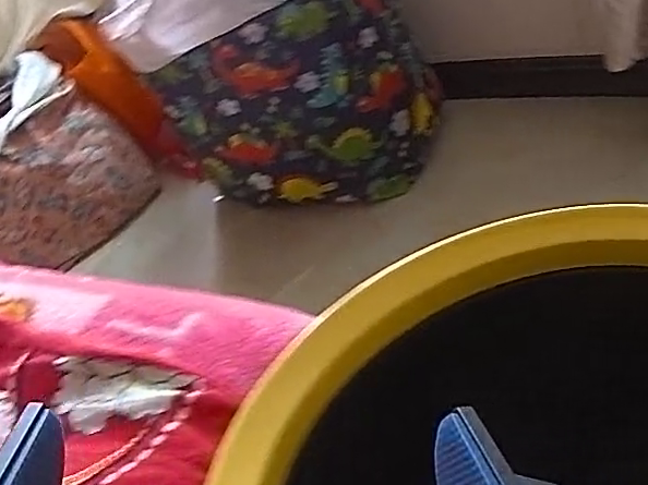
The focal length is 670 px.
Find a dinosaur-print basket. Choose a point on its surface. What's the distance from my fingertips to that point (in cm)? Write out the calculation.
Where the fingertips would meet: at (257, 433), depth: about 12.9 cm
Dinosaur-print basket: at (312, 101), depth: about 113.3 cm
Forward = object depth - fingertip depth = 113.3 - 12.9 = 100.4 cm
Right of the fingertips: about 10.3 cm
Down from the fingertips: about -28.9 cm
Distance = sqrt(forward^2 + right^2 + down^2) = sqrt(100.4^2 + 10.3^2 + (-28.9)^2) = 105.0 cm
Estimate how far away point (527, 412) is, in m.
0.306
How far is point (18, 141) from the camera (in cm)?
139.0
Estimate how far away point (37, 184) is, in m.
1.409
